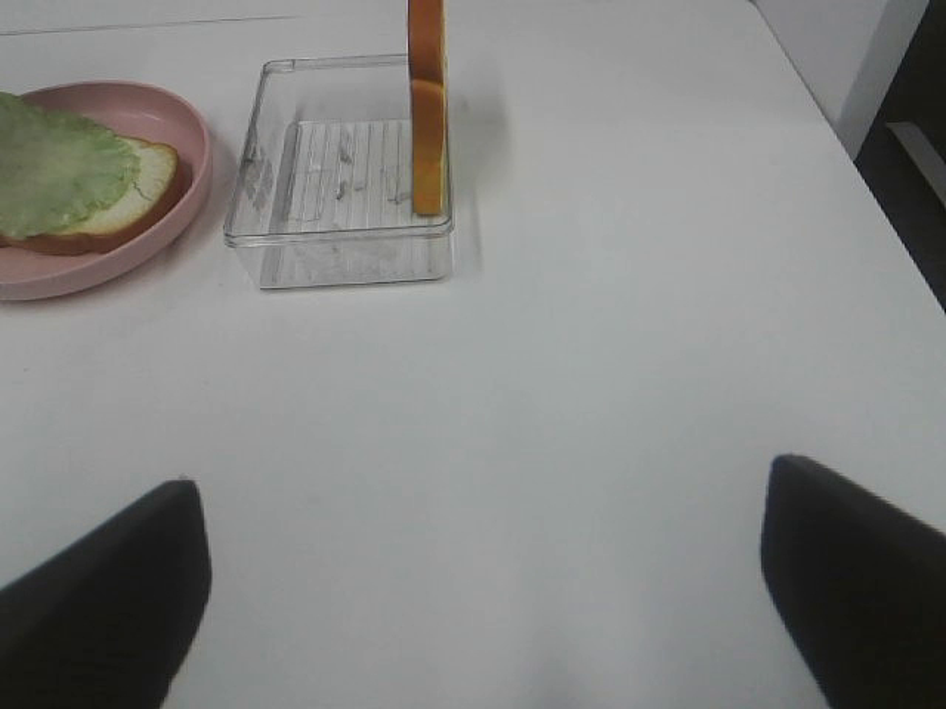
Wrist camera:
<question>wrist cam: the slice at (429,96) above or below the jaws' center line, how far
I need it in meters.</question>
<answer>0.045 up</answer>
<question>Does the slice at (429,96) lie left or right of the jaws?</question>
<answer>left</answer>
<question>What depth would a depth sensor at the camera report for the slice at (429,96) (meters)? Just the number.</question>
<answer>0.424</answer>
